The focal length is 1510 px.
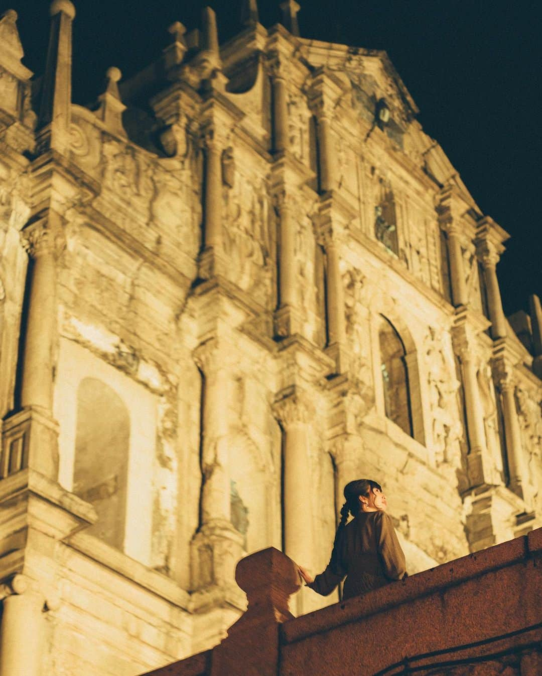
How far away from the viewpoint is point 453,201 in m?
26.2

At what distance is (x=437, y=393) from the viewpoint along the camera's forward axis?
23.4 metres

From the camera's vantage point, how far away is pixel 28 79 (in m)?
18.3

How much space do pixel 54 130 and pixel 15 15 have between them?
1.76 metres

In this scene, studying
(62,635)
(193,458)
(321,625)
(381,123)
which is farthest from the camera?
(381,123)

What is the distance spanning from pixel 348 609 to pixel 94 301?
901 centimetres

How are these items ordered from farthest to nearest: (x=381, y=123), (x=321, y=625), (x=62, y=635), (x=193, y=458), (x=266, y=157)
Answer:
(x=381, y=123), (x=266, y=157), (x=193, y=458), (x=62, y=635), (x=321, y=625)

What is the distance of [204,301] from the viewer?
18797mm

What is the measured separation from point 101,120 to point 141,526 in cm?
534

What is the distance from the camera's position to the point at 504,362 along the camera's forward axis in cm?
2517

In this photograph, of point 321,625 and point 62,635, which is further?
point 62,635

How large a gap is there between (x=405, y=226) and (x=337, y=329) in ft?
14.5

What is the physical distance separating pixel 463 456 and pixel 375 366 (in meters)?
2.36

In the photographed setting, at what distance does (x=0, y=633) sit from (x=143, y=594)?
2147 millimetres

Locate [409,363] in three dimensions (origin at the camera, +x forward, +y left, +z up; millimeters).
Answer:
(23266, -2129, -394)

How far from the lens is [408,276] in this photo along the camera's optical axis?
77.5ft

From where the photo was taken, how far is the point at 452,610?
8.62 meters

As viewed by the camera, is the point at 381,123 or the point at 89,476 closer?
the point at 89,476

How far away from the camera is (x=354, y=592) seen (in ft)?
30.9

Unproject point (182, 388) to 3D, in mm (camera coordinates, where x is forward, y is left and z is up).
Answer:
(18234, 1069, -612)

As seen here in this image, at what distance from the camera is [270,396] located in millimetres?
19344

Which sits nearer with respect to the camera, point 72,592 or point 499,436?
point 72,592

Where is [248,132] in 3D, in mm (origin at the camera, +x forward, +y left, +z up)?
(21531, 325, 2918)
